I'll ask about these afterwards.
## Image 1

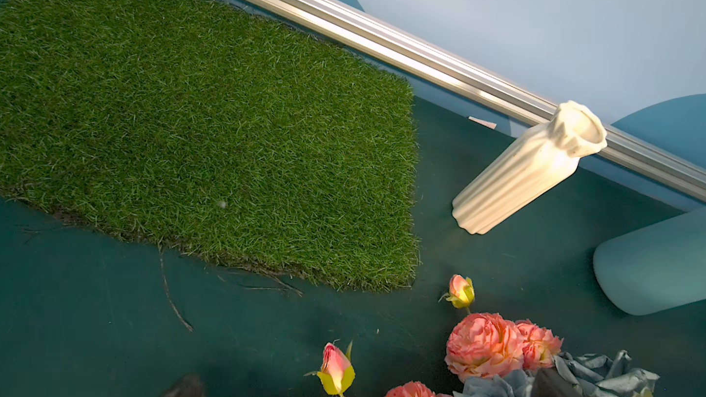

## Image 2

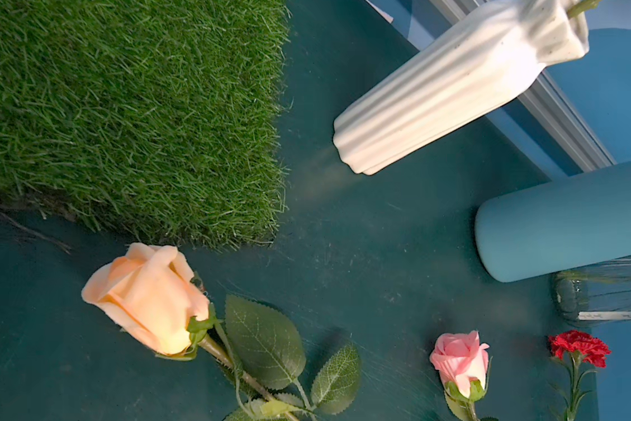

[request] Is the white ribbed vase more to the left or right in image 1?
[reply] right
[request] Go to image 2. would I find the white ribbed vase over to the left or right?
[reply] right
